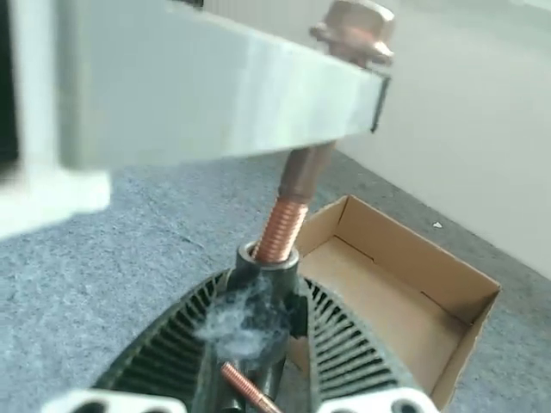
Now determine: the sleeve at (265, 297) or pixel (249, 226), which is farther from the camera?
pixel (249, 226)

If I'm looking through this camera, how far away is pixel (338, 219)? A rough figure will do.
39 cm

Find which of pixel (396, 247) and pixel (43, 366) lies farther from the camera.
pixel (396, 247)

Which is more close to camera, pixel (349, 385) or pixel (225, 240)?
pixel (349, 385)

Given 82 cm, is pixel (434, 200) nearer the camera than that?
yes

